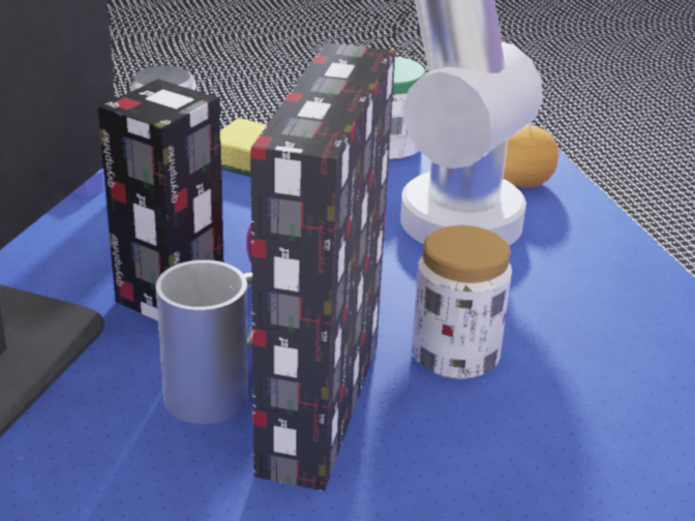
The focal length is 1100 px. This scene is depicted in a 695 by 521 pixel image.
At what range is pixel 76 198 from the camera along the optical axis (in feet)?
3.782

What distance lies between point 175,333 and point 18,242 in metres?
0.333

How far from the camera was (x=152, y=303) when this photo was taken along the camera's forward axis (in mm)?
963

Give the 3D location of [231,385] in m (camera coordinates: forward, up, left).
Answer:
(0.847, -0.096, 0.090)

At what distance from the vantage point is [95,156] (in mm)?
1032

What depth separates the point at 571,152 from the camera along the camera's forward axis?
276.8cm

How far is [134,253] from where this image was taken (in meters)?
0.946

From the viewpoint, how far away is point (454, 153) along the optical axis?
1.038 metres

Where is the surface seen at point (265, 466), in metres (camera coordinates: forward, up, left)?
(0.798, -0.150, 0.060)

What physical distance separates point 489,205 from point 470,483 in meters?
0.357

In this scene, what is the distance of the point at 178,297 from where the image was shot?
86.0cm

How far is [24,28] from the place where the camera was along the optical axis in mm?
882

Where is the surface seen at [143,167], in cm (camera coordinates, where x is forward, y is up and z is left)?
(89.2, 7.5, 16.6)

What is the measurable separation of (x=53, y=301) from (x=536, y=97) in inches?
19.37

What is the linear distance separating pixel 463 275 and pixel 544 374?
0.130 meters

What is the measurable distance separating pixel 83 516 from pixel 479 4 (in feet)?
1.843

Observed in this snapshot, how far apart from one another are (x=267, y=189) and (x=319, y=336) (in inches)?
4.33

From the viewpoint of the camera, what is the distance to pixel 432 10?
1.004 m
